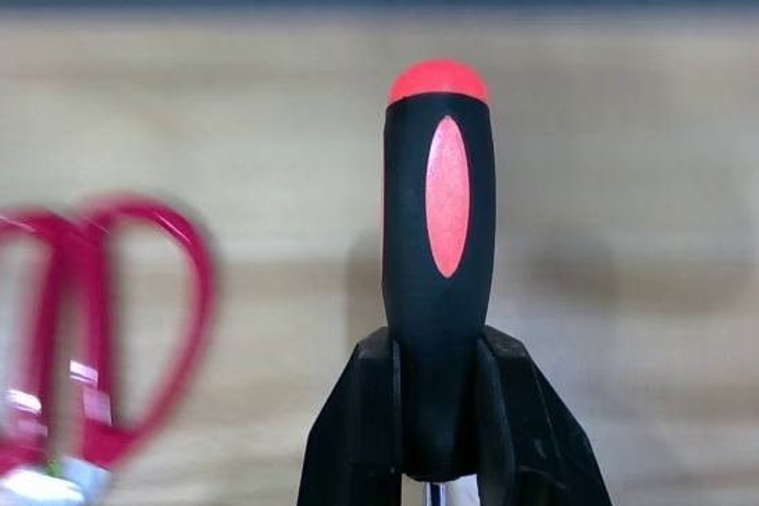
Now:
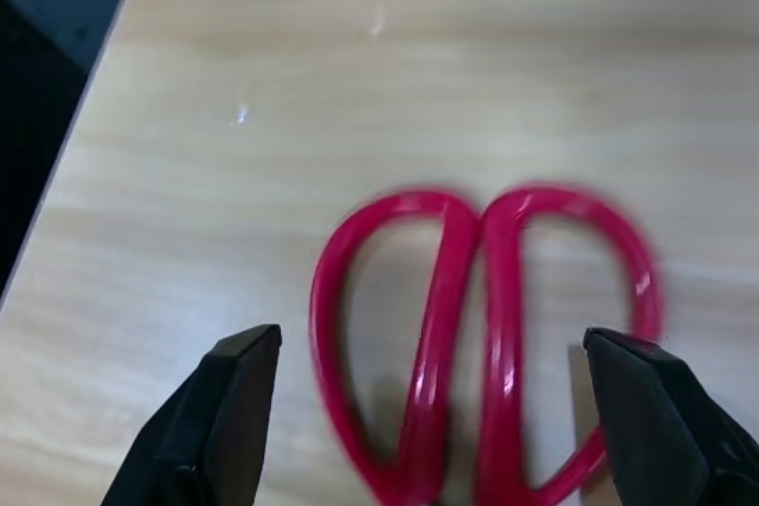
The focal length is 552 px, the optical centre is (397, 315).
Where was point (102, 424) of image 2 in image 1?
out of view
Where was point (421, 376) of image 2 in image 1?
[24, 361]
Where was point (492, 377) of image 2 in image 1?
[85, 352]
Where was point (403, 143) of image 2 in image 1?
[7, 169]
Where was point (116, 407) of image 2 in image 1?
out of view
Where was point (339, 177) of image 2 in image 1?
out of view
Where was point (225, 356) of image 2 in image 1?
on the gripper
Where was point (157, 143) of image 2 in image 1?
out of view
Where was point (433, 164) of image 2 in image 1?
[34, 186]
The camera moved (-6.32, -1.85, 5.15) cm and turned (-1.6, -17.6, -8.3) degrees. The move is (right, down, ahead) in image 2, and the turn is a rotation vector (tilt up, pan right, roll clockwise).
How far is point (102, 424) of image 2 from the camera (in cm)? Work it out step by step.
Match in image 1: out of view, so can't triangulate
Depth by eye ≈ 15.8 cm
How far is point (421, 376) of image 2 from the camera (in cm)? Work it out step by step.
Match in image 1: (24, 361)
Lens distortion: small
Without the rotation = (24, 361) rotated by (1.6, 17.6, 8.3) degrees = (233, 305)
Shift in x = 233 - 421 = -188 px
Pixels from centre = 233 - 397 = -164 px
Depth = (focal length × move right - pixels from centre × move ahead) / shift = (552 × (-6.32) - (-164) × 5.15) / (-188) = (-3488.64 - (-844.6)) / (-188) = -2644.04 / (-188) = 14.1 cm
